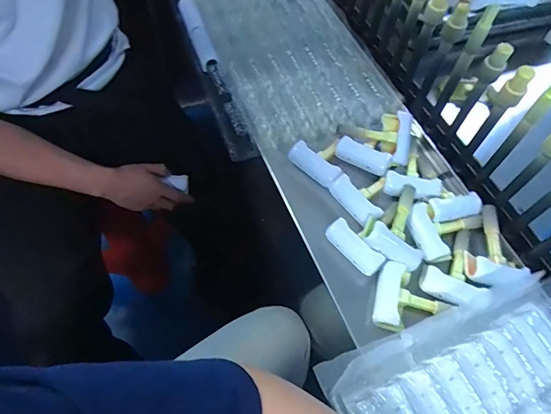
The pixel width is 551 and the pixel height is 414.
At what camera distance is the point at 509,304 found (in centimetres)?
44.0

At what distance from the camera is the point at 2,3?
0.500m

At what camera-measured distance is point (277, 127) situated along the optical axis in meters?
0.597

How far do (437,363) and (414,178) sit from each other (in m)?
0.242

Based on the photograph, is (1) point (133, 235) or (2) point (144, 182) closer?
(2) point (144, 182)

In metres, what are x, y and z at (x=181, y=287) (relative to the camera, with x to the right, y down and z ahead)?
(-0.292, 0.248, 1.254)

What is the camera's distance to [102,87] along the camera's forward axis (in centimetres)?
72.2

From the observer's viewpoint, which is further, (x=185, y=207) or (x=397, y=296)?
(x=185, y=207)

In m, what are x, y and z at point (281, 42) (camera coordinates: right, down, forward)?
(0.011, -0.276, 0.673)

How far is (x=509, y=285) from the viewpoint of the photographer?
45.2 centimetres

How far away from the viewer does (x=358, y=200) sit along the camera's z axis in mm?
525

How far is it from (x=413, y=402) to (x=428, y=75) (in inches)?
17.06

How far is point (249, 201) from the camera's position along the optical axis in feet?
3.937

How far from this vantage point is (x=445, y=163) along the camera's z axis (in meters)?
0.588

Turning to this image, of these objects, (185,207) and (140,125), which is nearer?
(140,125)

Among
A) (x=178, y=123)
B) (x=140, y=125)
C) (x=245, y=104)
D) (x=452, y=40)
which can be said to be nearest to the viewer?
(x=452, y=40)

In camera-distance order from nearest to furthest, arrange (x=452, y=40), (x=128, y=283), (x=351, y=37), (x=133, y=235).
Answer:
(x=452, y=40) < (x=351, y=37) < (x=133, y=235) < (x=128, y=283)

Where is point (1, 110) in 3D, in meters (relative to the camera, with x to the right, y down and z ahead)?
(-0.399, -0.141, 0.588)

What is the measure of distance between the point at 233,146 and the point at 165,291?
0.807 metres

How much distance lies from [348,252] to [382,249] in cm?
4.1

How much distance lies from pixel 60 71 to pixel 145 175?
206 mm

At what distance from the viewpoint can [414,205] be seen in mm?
515

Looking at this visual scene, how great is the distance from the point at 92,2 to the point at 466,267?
26.15 inches
